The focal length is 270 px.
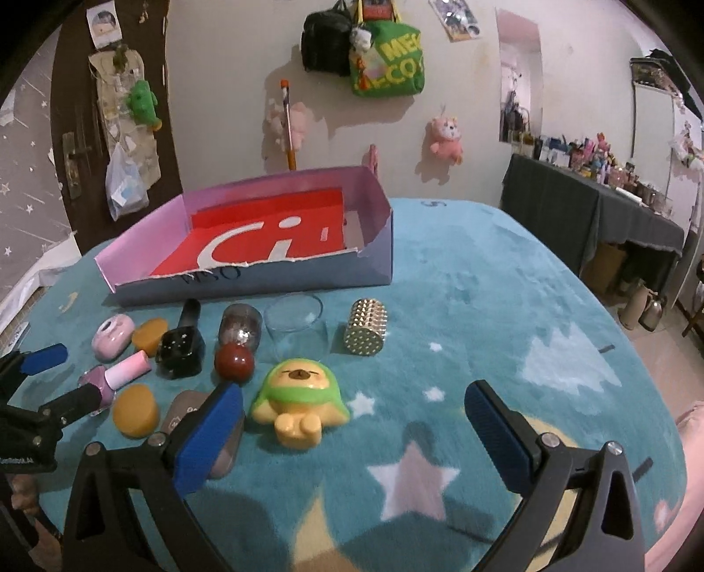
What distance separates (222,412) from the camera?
0.290 feet

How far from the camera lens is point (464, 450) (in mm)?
116

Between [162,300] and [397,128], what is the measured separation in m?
1.28

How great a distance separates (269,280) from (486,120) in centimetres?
144.8

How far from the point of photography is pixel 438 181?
1.25 meters

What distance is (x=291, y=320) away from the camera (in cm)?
16.0

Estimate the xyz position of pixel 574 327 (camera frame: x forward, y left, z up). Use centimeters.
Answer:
(17.3, -19.1, -1.9)

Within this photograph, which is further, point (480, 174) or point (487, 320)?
point (480, 174)

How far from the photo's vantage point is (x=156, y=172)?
932 mm

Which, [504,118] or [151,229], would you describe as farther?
[504,118]

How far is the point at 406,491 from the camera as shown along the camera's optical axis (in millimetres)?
103

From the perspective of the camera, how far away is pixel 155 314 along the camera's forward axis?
0.712 ft

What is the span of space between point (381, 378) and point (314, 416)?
5.9cm

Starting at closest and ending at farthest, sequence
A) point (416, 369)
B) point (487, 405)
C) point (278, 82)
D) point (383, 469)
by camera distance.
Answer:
point (487, 405), point (383, 469), point (416, 369), point (278, 82)

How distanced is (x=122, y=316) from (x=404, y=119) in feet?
4.39

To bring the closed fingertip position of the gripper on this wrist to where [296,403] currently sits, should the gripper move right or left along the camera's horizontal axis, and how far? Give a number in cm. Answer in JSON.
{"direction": "left", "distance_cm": 2.6}

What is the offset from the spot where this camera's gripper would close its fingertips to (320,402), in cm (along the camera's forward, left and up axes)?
(-1.4, 1.5, -0.7)

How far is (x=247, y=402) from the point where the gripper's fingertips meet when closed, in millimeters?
70

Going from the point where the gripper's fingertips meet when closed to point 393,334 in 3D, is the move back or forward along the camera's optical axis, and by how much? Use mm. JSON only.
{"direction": "forward", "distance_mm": 57}

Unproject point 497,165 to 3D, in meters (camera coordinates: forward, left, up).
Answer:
(1.172, -0.789, 0.765)

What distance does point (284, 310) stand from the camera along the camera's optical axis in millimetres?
167

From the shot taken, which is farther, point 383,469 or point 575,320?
point 575,320

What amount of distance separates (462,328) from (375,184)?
19.1 centimetres

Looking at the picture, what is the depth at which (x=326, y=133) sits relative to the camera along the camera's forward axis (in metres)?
1.10

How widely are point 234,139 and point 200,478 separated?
1461 millimetres

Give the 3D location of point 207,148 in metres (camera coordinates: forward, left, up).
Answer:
(1.091, 0.762, 0.824)

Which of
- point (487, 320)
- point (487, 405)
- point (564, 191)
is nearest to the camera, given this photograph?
point (487, 405)
